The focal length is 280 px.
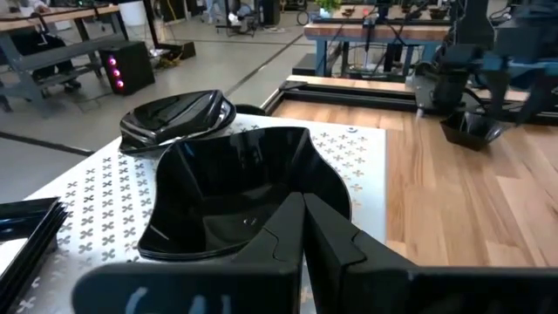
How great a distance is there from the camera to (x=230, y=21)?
203.01 inches

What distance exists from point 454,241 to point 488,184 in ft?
0.49

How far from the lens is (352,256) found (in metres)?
0.06

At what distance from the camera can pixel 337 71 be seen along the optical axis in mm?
2503

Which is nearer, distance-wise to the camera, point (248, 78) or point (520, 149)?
point (520, 149)

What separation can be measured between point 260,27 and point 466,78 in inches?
216.69

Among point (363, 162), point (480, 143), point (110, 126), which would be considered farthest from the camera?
point (110, 126)

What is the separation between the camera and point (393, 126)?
588 mm

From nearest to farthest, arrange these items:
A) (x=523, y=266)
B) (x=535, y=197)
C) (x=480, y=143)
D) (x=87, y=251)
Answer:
(x=87, y=251)
(x=523, y=266)
(x=535, y=197)
(x=480, y=143)

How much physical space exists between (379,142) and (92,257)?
216 mm

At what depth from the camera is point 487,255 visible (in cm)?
32.6

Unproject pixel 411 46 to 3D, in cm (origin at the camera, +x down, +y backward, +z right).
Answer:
(-61.6, -153.3, 71.3)

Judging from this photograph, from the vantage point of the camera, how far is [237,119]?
10.24 inches

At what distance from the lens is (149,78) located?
3343 mm

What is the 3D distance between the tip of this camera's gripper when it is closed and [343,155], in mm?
123

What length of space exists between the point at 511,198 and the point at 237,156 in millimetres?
422

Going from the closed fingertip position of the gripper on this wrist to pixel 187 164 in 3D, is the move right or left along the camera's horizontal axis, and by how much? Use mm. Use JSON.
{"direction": "left", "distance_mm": 72}

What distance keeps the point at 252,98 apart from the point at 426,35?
172.8cm

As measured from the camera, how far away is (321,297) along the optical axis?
7.8cm

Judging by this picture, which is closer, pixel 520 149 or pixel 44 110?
pixel 520 149

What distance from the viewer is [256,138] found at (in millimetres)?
193

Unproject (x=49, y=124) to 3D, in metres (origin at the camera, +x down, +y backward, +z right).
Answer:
(-0.330, -2.624, -2.175)

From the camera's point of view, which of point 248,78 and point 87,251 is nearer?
point 87,251

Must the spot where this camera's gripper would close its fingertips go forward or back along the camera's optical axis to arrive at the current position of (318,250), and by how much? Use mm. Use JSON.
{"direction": "back", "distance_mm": 30}

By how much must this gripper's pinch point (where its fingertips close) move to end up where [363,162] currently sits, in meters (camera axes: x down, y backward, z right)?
(-0.017, -0.106, 0.053)

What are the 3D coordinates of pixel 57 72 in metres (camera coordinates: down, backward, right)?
(-0.947, -3.055, -2.446)

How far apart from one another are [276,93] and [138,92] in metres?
2.99
